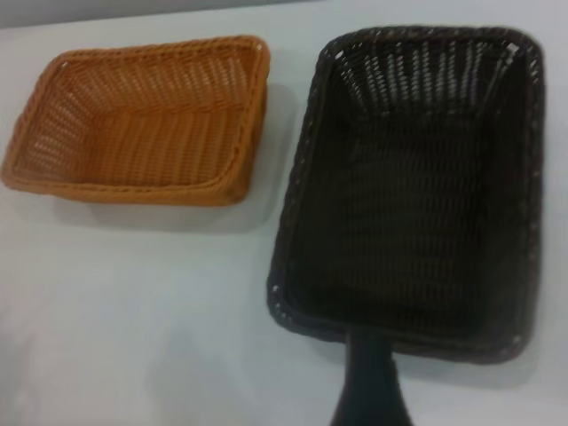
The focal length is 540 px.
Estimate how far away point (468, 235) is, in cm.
49.9
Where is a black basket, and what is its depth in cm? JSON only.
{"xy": [417, 178], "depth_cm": 54.0}
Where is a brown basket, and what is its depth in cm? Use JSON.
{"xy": [141, 124], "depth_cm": 69.9}
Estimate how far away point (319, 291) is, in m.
0.491
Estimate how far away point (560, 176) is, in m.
0.511
